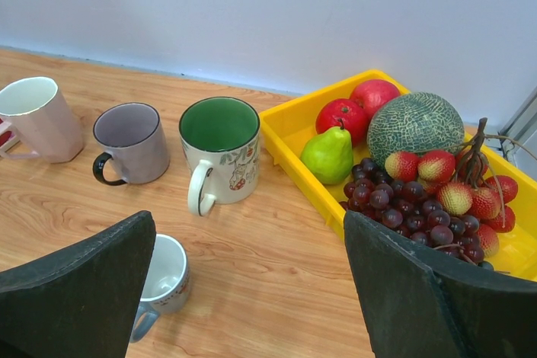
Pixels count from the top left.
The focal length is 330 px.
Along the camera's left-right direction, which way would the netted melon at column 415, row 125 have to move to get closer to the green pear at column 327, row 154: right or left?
left
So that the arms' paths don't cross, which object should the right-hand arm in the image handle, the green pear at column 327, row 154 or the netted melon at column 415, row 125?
the netted melon
